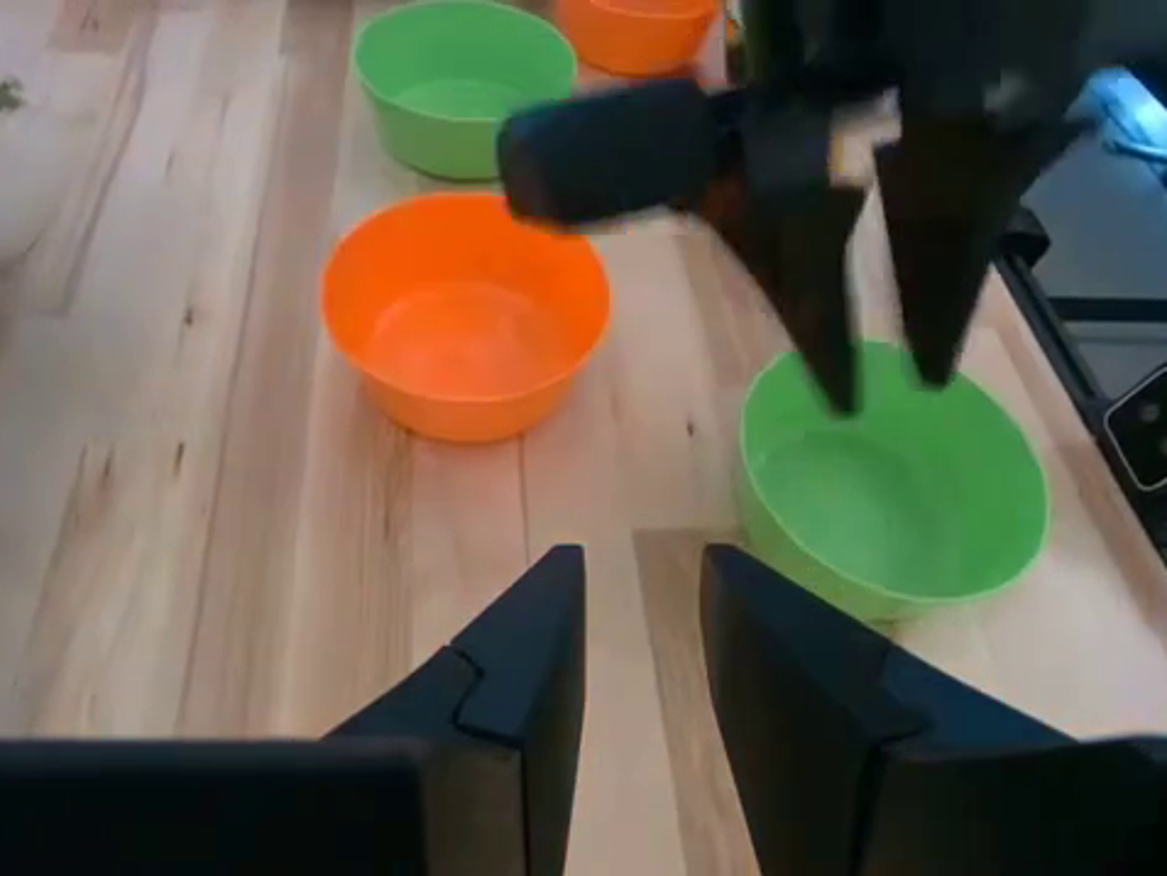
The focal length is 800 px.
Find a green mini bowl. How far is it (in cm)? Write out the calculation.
Location: (894, 493)
Opposite edges: (742, 502), (1035, 458)
Span in pixels = √((1035 − 742)² + (502 − 458)²) = 296 px
Physical span ≈ 12.0 cm
Depth = focal length × physical span / span in pixels = 800 × 12.0 / 296 = 32.4 cm
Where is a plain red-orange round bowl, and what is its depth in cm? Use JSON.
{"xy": [463, 297], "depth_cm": 38.0}
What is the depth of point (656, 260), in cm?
41.5
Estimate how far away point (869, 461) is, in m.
0.35
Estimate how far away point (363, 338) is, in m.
0.35
